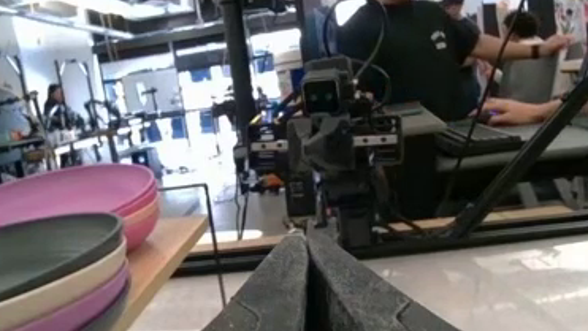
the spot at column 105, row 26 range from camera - 4.83 m
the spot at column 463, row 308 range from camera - 0.58 m
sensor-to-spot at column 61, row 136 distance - 4.46 m
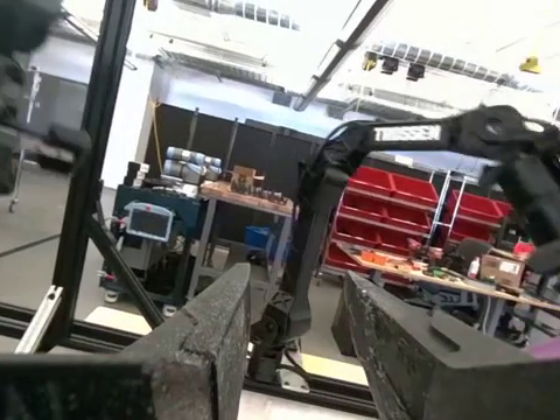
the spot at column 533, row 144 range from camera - 0.44 m
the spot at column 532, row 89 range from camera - 4.11 m
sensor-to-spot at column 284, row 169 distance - 4.41 m
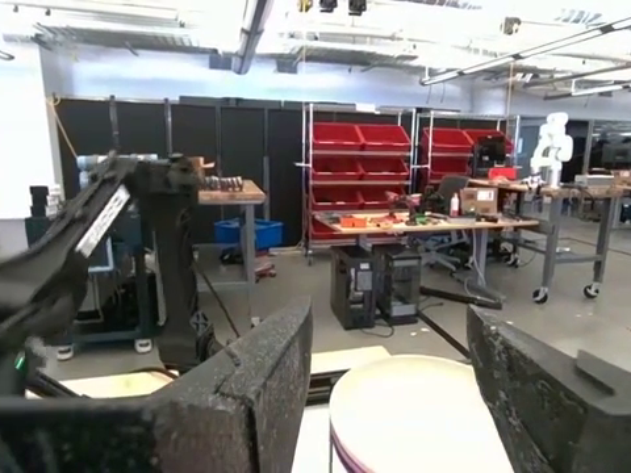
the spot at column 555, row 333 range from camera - 2.81 m
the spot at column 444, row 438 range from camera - 0.38 m
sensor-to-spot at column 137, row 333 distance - 2.62 m
